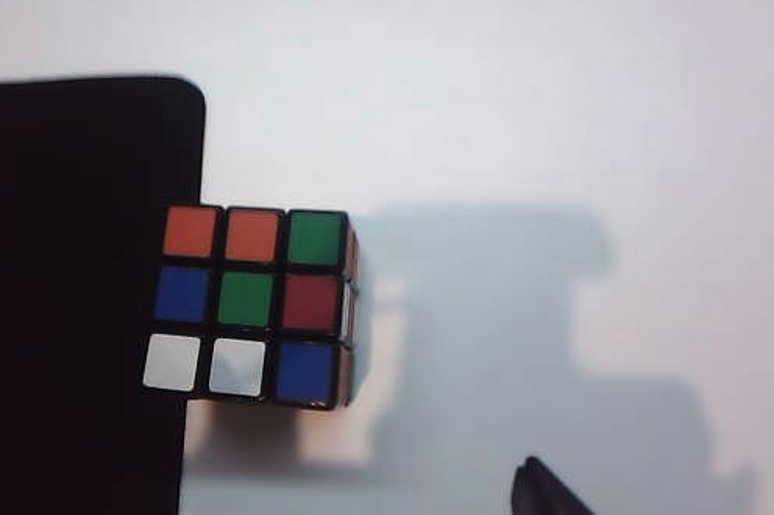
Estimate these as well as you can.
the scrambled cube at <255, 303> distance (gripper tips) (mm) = 109
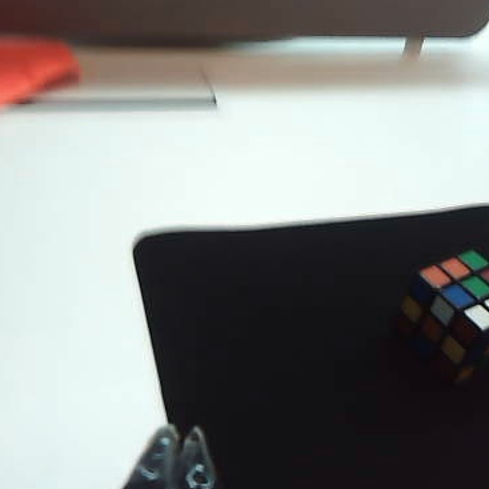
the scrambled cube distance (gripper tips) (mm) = 321
